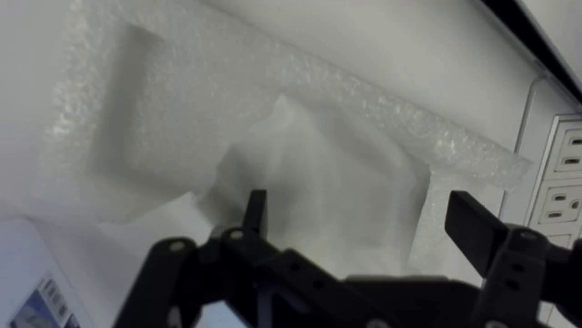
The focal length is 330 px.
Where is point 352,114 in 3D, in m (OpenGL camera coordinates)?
(0.033, 0.028, -0.183)

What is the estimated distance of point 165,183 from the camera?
19.1 cm

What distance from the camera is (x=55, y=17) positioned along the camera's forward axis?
0.160 m

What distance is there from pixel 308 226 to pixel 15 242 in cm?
16.3

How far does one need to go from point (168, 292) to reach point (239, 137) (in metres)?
0.108

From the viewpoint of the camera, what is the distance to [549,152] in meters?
0.202

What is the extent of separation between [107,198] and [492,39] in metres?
0.231

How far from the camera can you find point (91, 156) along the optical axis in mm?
187

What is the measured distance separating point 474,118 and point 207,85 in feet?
0.500

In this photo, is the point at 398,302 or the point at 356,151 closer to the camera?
the point at 398,302

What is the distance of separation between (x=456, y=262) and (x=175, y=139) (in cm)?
20.0

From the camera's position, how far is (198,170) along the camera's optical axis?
18.9 centimetres

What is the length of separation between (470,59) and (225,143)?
5.56 inches

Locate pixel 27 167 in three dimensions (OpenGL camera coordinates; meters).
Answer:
(-0.148, -0.001, -0.187)

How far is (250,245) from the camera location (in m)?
0.110

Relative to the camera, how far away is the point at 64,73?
0.555ft

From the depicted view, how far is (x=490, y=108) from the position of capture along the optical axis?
0.192 m

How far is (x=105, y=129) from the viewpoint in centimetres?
18.2

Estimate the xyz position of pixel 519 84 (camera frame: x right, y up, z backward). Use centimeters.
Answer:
(12.7, 4.5, -18.7)

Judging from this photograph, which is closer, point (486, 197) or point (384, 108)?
point (384, 108)

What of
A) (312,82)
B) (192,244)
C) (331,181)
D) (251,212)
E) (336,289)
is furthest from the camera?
(331,181)

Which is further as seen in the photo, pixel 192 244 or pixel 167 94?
pixel 167 94

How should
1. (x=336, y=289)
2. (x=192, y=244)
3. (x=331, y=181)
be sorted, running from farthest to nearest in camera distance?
1. (x=331, y=181)
2. (x=192, y=244)
3. (x=336, y=289)
